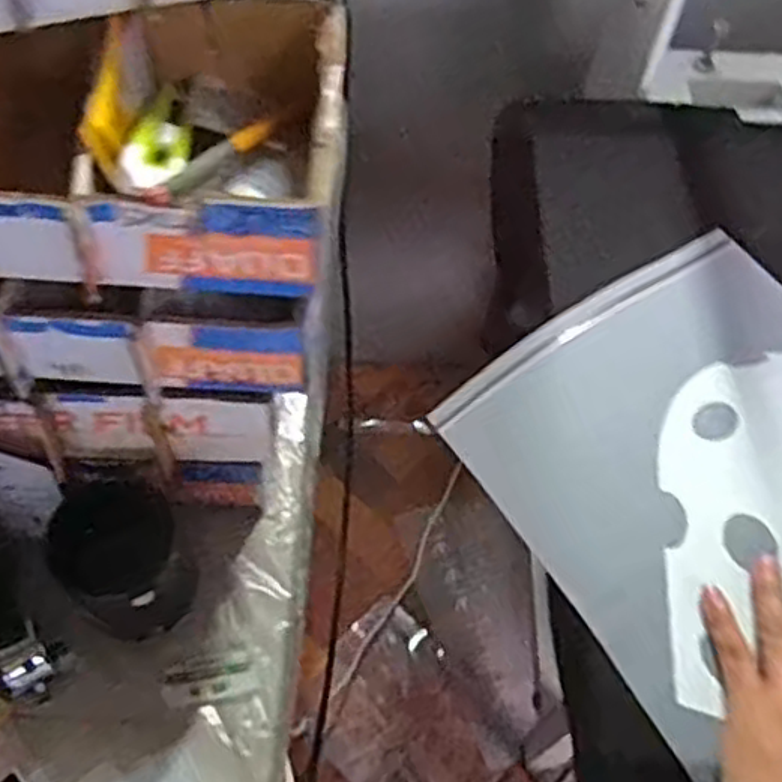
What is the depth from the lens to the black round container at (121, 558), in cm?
63.5
